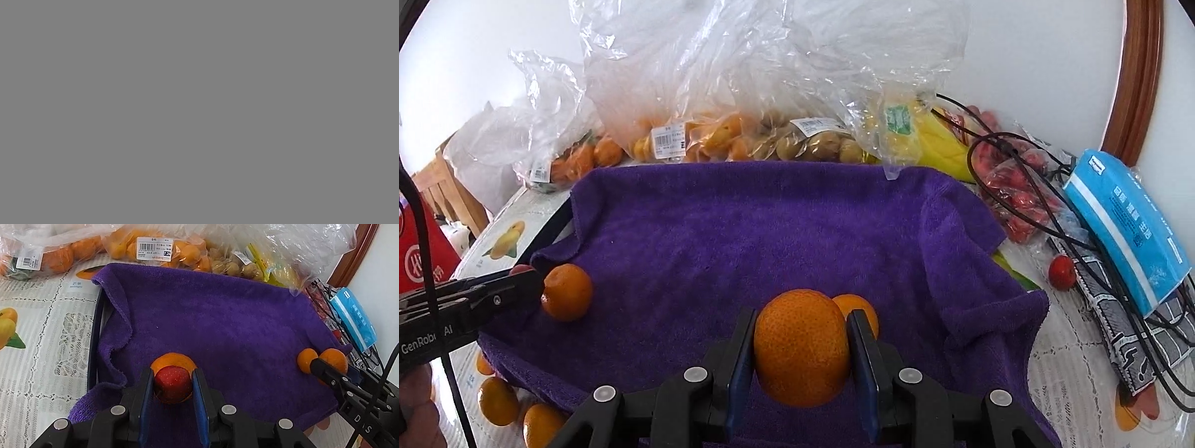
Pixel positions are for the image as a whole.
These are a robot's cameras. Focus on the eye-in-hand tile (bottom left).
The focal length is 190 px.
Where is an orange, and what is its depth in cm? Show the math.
Location: (174, 359)
Edges: (150, 364), (194, 361)
Size in the image = √((194 − 150)² + (364 − 361)²) = 44 px
Physical size ≈ 3.4 cm
Depth = focal length × physical size ÷ size in the image = 190 × 3.4 ÷ 44 = 14.7 cm
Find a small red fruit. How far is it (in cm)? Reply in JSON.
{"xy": [172, 383], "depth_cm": 10.9}
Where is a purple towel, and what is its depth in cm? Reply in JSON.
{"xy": [221, 320], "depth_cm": 23.6}
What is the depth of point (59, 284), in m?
0.22
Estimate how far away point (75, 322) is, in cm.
18.7
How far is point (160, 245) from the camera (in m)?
0.27
